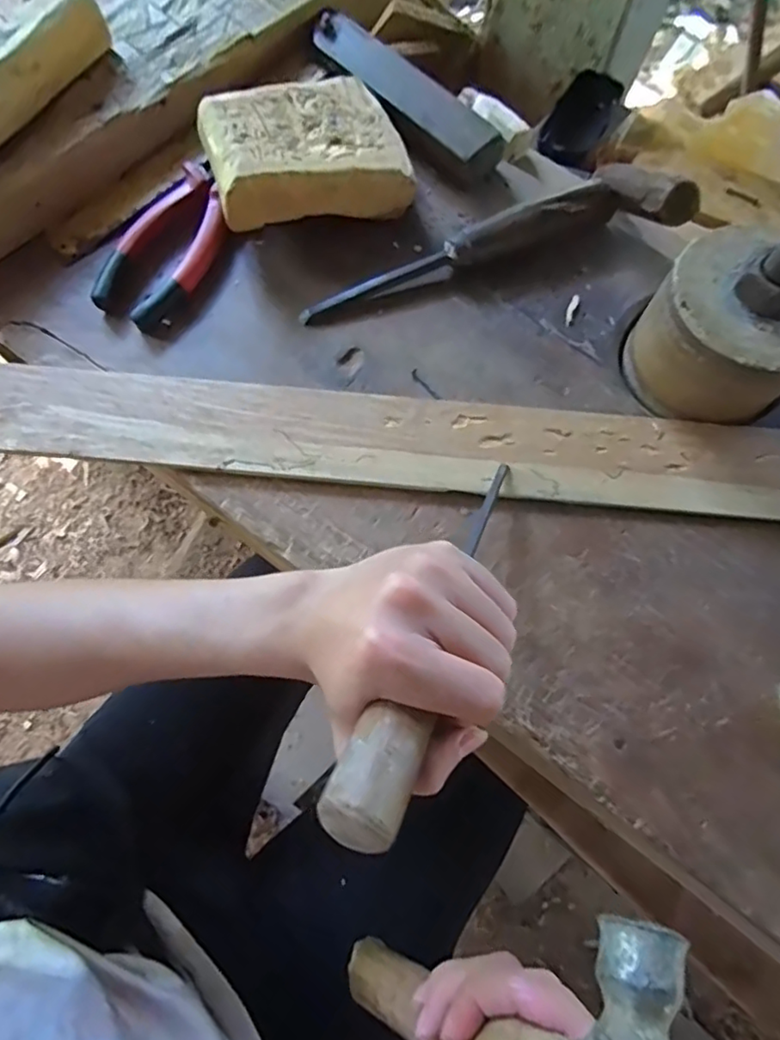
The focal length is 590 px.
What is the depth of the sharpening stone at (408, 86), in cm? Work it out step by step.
Endpoints: (315, 26), (495, 168)
True size ≈ 17.8 cm
Size in pixels = √((495 - 315)² + (168 - 26)²) = 229 px
Depth = focal length × true size / size in pixels = 590 × 17.8 / 229 = 45.9 cm
